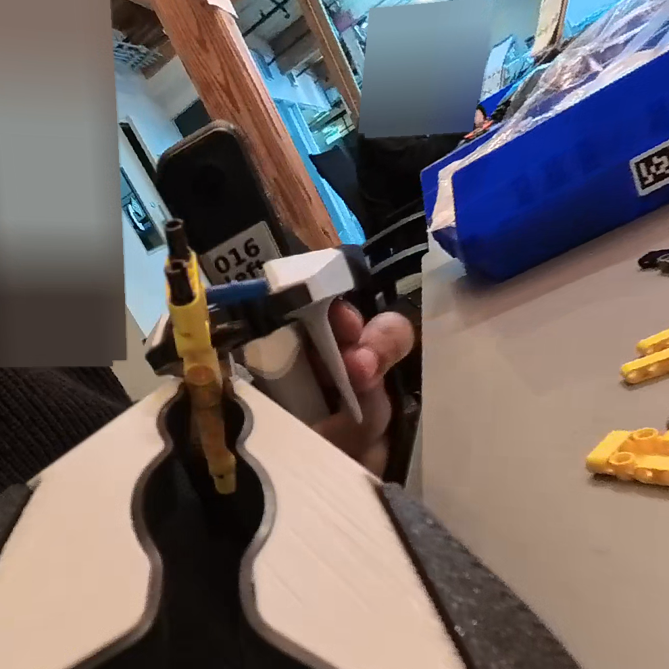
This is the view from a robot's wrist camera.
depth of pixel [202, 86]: 193.7 cm.
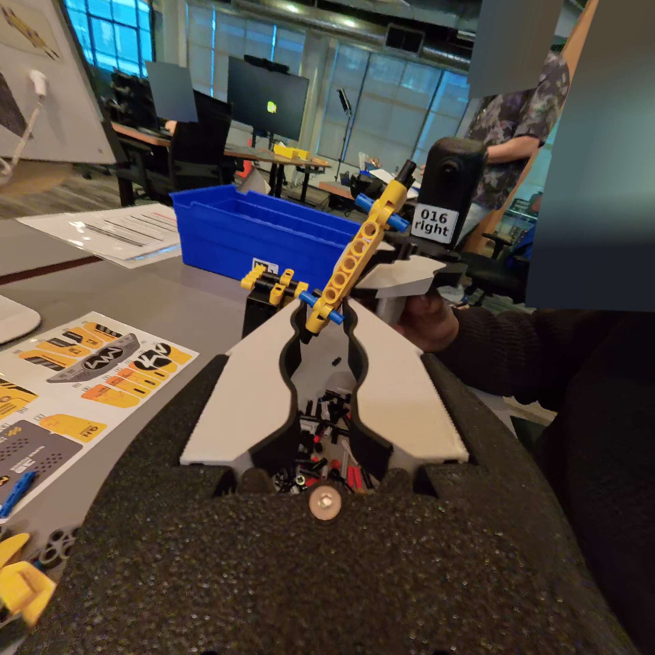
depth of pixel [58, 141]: 22.8 cm.
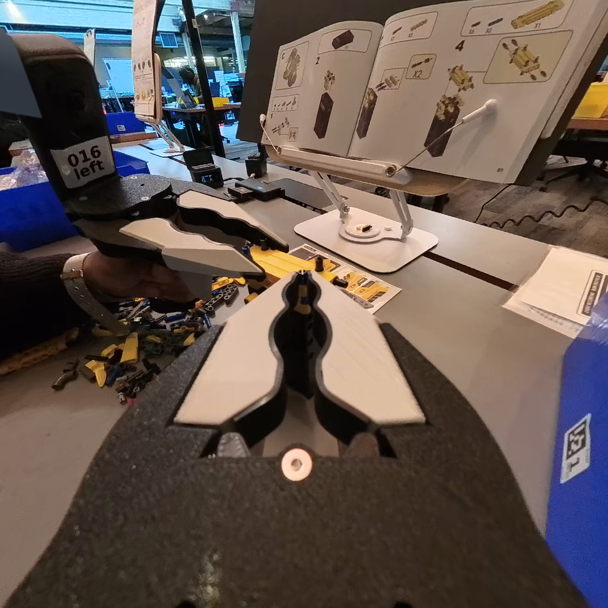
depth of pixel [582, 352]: 21.3 cm.
